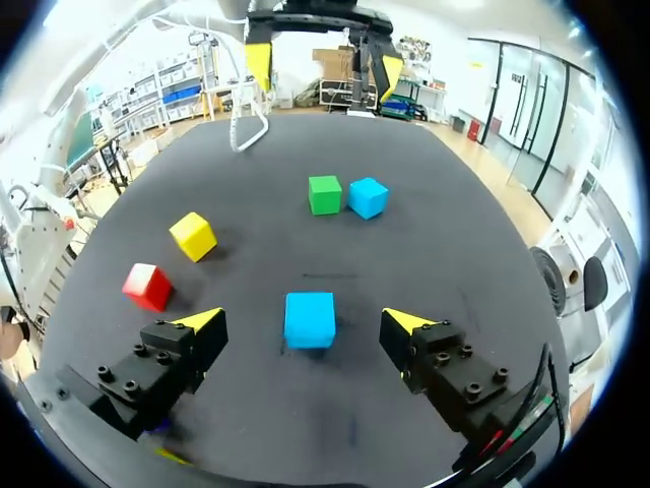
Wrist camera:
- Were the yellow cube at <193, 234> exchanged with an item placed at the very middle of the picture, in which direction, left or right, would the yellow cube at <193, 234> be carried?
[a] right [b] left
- [a] right
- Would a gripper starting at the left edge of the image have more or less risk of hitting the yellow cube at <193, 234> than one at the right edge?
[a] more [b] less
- [a] more
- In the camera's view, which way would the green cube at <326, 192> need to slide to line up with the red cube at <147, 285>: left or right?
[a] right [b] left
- [b] left
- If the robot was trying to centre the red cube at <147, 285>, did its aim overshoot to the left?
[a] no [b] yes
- [a] no
